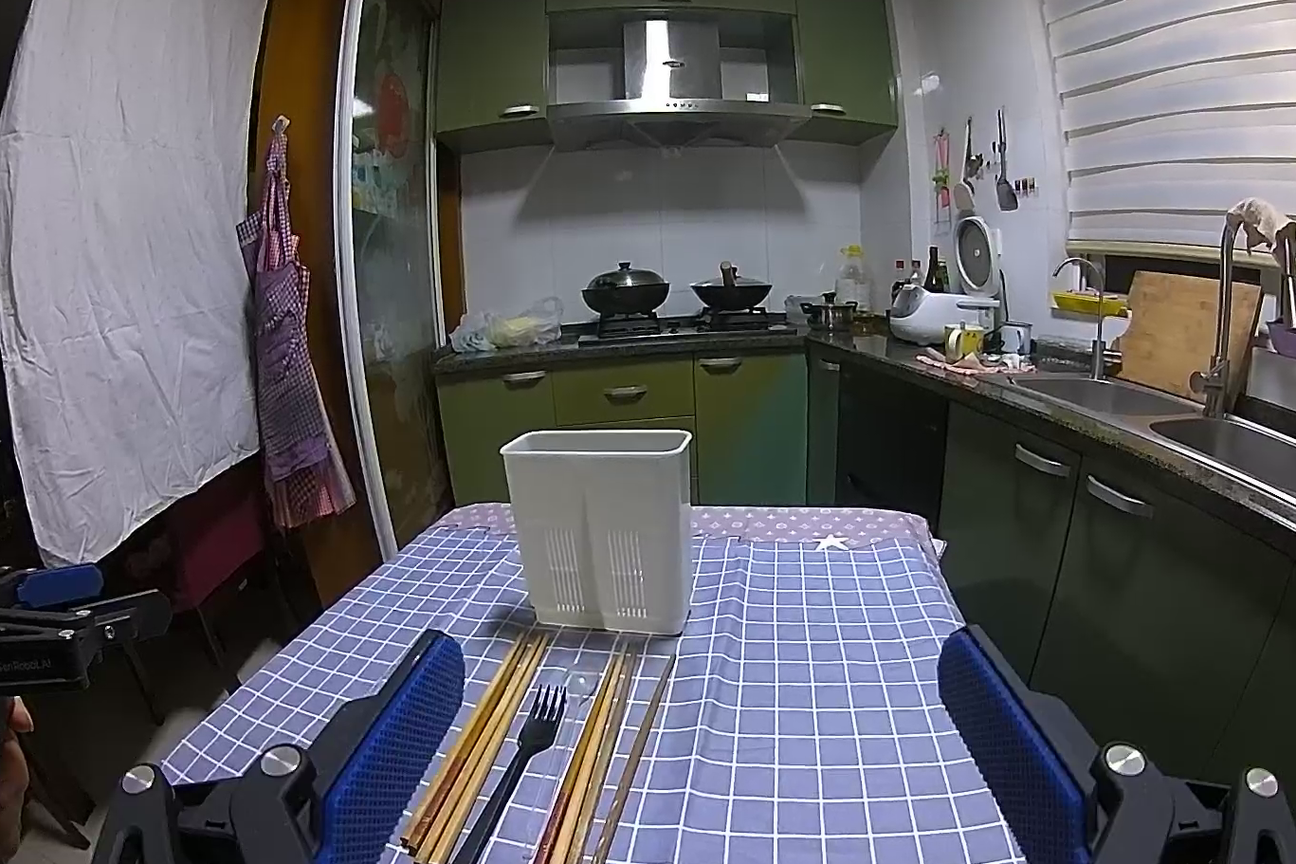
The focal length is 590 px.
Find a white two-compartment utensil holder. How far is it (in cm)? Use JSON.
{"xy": [601, 498], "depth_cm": 43.5}
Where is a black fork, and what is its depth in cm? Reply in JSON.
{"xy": [538, 734], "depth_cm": 35.8}
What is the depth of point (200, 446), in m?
0.951
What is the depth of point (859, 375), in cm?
157.3
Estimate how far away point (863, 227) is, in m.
2.358
